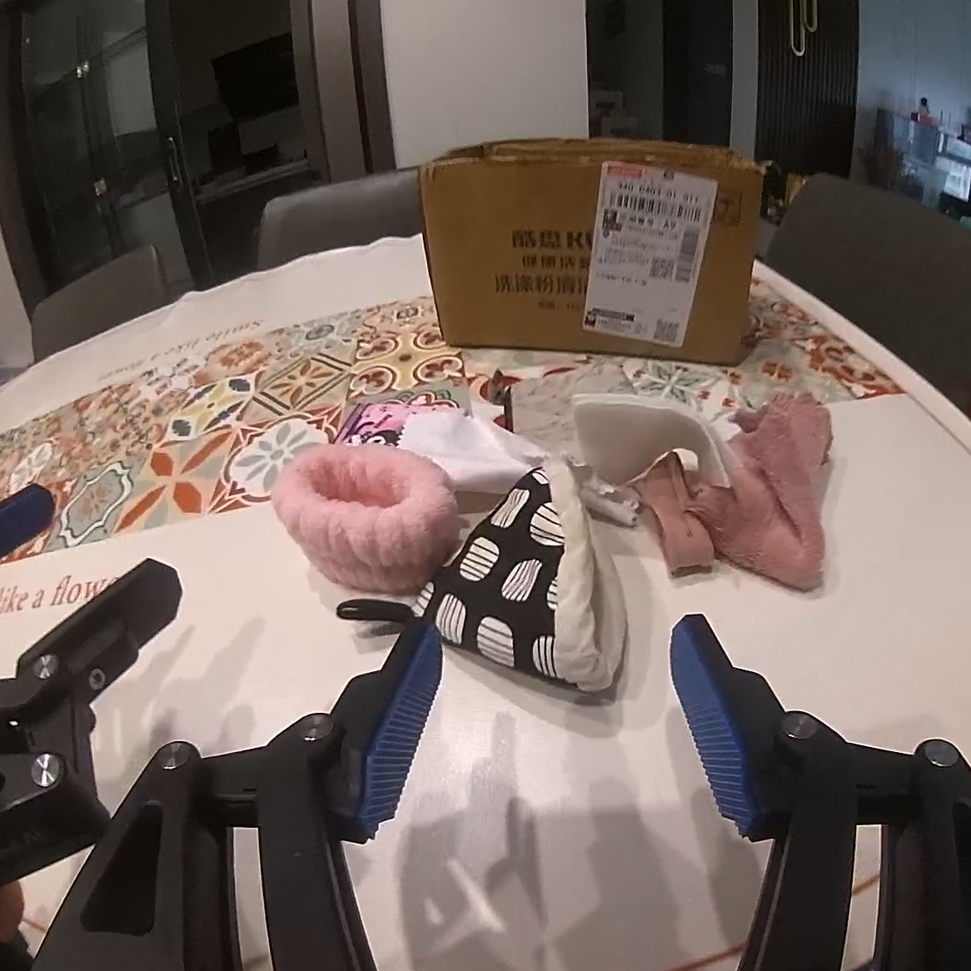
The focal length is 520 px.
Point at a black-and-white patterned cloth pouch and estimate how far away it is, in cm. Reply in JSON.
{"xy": [530, 595], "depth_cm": 17.1}
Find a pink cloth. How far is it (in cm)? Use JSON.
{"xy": [373, 516], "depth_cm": 19.4}
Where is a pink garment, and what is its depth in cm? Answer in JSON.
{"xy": [762, 524], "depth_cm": 21.7}
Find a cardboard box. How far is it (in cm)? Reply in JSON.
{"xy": [512, 216], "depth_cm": 31.0}
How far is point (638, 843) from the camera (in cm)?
14.4
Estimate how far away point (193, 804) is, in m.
0.054
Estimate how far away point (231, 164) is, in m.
2.613
